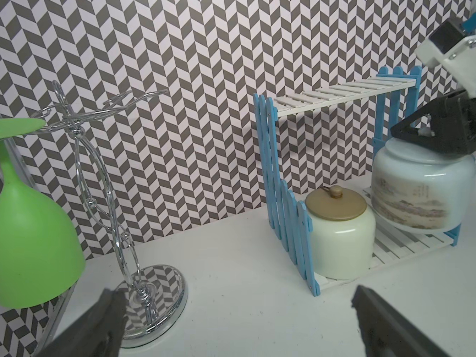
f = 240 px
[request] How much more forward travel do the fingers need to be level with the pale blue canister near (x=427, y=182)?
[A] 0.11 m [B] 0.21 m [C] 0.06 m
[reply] B
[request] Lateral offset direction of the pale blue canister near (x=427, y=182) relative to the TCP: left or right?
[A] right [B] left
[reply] A
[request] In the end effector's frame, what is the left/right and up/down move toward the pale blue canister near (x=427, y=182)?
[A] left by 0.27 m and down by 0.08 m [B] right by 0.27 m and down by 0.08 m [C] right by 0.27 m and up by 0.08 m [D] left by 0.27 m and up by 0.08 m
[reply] B
